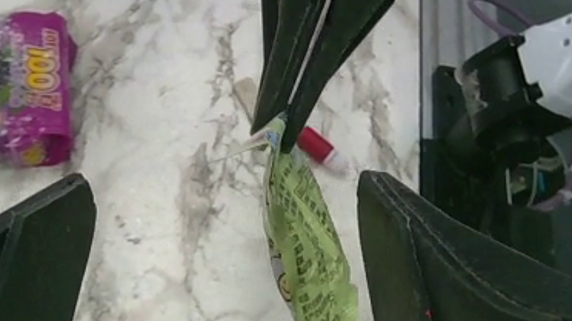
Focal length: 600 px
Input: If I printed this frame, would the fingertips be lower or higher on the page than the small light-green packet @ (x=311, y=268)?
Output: Higher
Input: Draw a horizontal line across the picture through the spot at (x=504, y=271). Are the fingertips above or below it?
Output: Above
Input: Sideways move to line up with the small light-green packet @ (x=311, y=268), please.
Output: Right 2.4 cm
